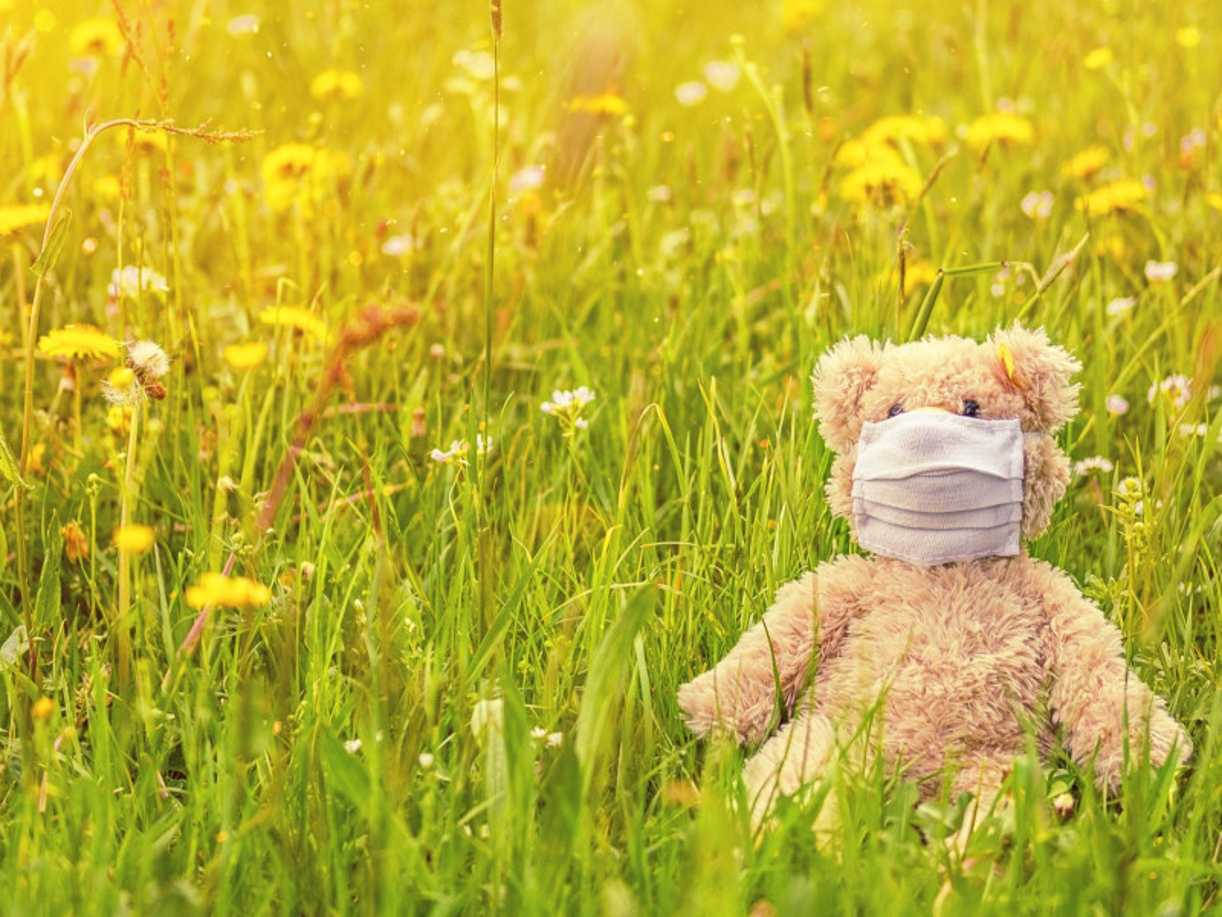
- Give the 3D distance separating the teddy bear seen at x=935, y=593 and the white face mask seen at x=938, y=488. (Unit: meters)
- around 0.048m
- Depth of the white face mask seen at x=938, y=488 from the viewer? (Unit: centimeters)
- around 101.3cm
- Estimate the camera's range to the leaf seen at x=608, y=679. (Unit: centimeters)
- around 90.1cm
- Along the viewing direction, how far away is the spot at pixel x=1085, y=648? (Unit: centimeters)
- around 99.4cm
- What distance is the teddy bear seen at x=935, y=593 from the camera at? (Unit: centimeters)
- around 101.9cm
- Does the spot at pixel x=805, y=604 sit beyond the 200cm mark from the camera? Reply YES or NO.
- NO
